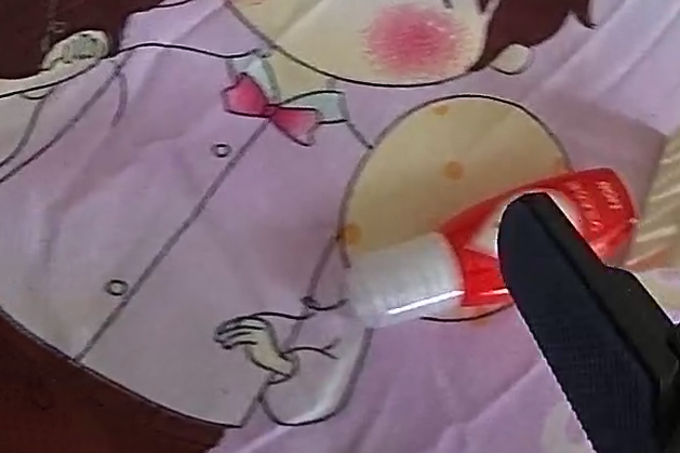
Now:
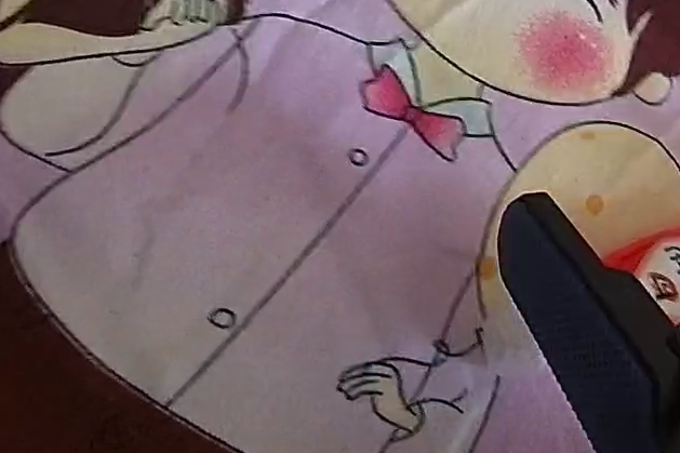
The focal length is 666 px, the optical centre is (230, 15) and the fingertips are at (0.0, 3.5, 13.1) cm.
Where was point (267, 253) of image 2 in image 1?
[149, 234]
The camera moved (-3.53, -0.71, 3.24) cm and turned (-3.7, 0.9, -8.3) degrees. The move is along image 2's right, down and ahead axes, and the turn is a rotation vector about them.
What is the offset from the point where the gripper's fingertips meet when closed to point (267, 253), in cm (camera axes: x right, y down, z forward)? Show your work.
Same point in image 1: (149, 234)
Lens distortion: small
Without the rotation = (149, 234) rotated by (3.7, -0.9, 8.3) degrees = (113, 173)
Disparity in x = 113 − 267 = -154 px
Pixels from centre = 113 − 230 = -117 px
Depth = (focal length × move right − pixels from centre × move ahead) ÷ disparity = (666 × (-3.53) − (-117) × 3.24) ÷ (-154) = (-2350.98 − (-379.08)) ÷ (-154) = -1971.9 ÷ (-154) = 12.8 cm
Right of the camera ≈ 0.7 cm
Down from the camera ≈ 4.8 cm
Offset = (right, down, depth) − fingertips = (0.7, 4.8, 12.8) − (0.0, 3.5, 13.1) = (0.7, 1.3, -0.3) cm
Between the fingers? maybe
